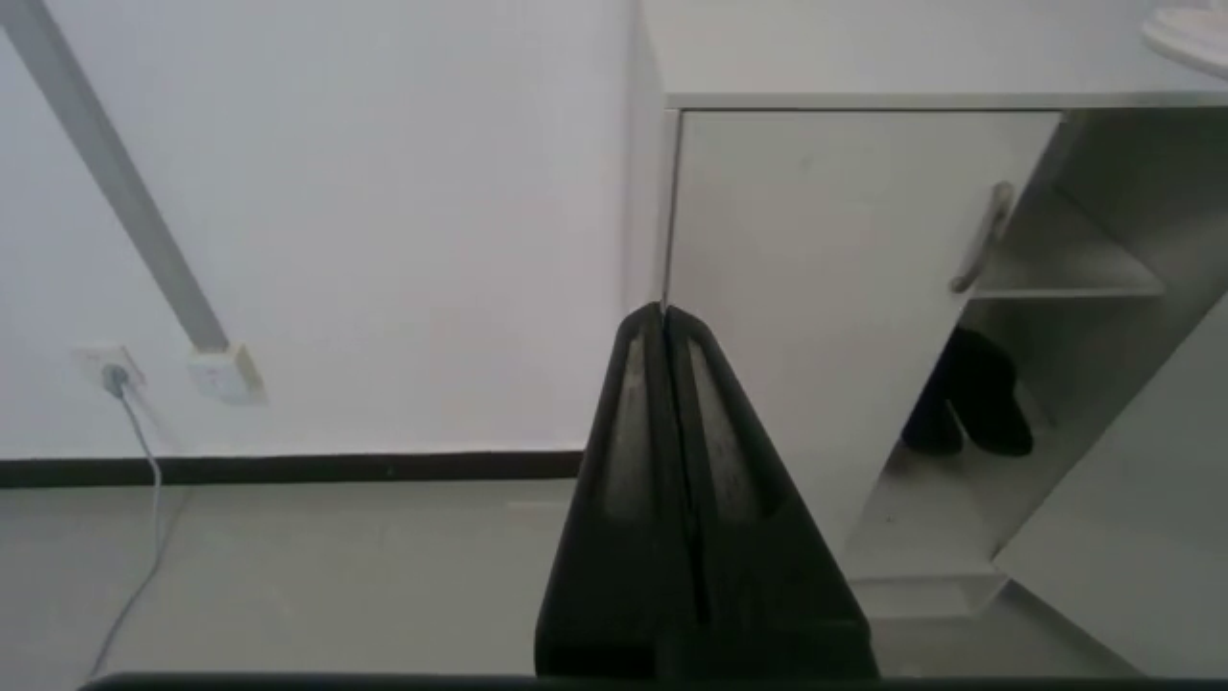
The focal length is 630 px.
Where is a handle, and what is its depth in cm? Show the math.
Pixel: (991, 231)
Endpoints: (960, 293), (1010, 183)
Span in the image = √((1010 − 960)² + (293 − 183)²) = 121 px
Physical span ≈ 8.1 cm
Depth = focal length × physical span ÷ span in the image = 630 × 8.1 ÷ 121 = 42.2 cm
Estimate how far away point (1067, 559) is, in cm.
68.4
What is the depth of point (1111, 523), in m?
0.63
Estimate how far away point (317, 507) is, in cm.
94.6
